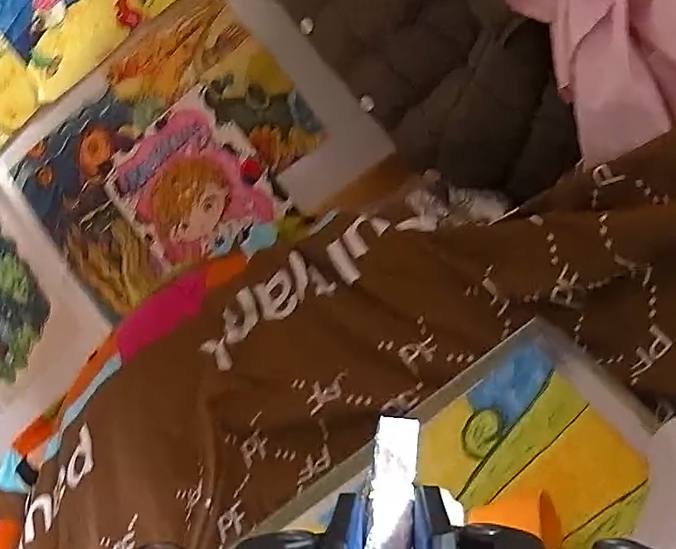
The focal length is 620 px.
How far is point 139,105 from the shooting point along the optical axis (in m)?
1.07

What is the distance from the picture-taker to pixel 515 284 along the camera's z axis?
484 mm

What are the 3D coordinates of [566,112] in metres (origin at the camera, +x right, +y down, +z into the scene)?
(0.229, -0.172, 0.586)

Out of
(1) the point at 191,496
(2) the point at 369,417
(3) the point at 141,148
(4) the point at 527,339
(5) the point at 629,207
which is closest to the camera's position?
(5) the point at 629,207

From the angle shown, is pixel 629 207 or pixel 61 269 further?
pixel 61 269

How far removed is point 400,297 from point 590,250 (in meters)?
0.20

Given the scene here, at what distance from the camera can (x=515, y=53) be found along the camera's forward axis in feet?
1.90

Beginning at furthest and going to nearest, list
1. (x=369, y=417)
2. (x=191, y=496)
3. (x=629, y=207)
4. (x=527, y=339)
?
(x=191, y=496), (x=369, y=417), (x=527, y=339), (x=629, y=207)

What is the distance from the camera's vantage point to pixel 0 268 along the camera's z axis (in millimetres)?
1082

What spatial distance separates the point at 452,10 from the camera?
2.129 feet

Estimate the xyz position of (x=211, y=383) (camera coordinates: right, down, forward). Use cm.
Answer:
(-13.3, 11.2, 62.9)

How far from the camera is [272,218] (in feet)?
3.62

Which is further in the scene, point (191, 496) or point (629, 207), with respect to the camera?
point (191, 496)

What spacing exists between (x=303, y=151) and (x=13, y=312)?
640 mm

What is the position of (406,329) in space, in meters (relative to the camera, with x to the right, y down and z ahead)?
(0.061, 0.049, 0.543)

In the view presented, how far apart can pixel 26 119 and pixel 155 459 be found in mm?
779

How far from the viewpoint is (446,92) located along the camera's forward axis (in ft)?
2.30

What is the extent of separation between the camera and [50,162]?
1067 mm

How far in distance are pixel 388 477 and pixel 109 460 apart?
0.60m

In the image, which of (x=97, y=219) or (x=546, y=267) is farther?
(x=97, y=219)

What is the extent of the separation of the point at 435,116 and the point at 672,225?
1.438 feet

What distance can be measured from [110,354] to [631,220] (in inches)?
25.47

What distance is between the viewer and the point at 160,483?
58.4cm
